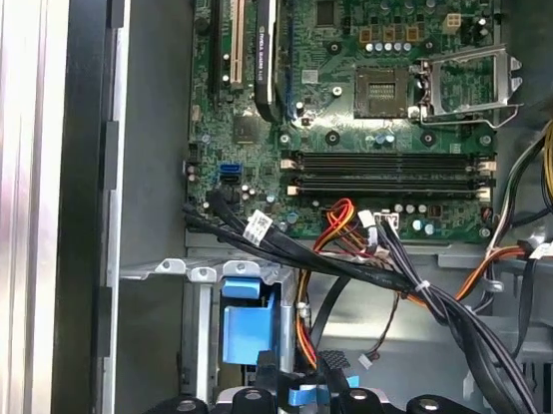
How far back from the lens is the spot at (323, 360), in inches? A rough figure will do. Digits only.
6
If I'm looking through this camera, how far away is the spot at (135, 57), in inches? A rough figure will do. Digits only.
9
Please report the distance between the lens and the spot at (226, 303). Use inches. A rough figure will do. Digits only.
7
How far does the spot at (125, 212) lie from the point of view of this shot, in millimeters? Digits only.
213
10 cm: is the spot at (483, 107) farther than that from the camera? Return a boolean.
True
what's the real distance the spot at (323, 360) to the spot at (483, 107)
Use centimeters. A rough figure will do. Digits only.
24
